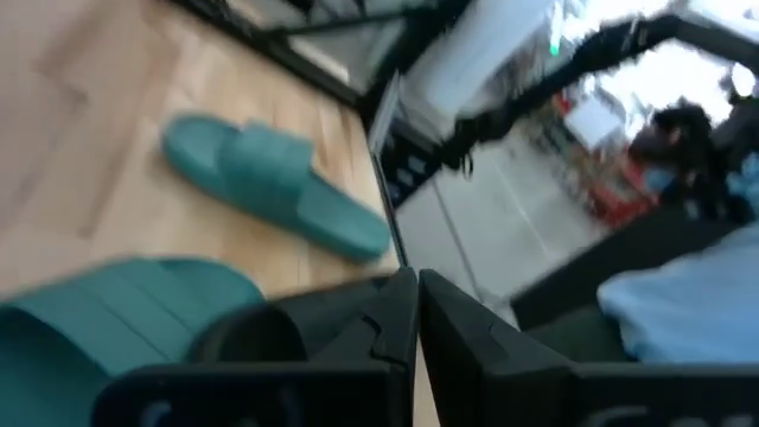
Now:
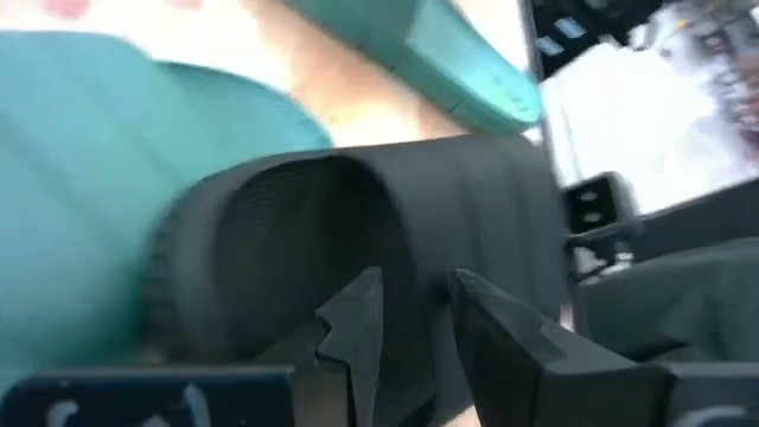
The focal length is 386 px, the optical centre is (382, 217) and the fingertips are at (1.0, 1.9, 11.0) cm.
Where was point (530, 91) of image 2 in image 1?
[382, 228]
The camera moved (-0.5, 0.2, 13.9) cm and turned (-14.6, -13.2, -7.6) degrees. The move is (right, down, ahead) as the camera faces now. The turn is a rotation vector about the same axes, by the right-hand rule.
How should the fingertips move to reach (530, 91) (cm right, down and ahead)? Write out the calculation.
Same point in image 1: (382, 228)
Lens distortion: small
Without the rotation = (382, 228) rotated by (14.6, 13.2, 7.6) degrees = (479, 133)
Disparity in x = 479 − 530 = -51 px
Pixels from centre = 479 − 382 = 97 px
Depth = (focal length × move right − pixels from centre × move ahead) ÷ disparity = (386 × (-0.5) − 97 × 13.9) ÷ (-51) = (-193 − 1348.3) ÷ (-51) = -1541.3 ÷ (-51) = 30.2 cm
Right of the camera = (x − centre x) × depth ÷ focal length = (530 − 382) × 30.2 ÷ 386 = 11.6 cm
Down from the camera = (y − centre y) × depth ÷ focal length = (91 − 217) × 30.2 ÷ 386 = -9.9 cm
From the fingertips = (right, down, depth) − fingertips = (11.6, -9.9, 30.2) − (1.0, 1.9, 11.0) = (10.6, -11.8, 19.2) cm
Between the fingers? no
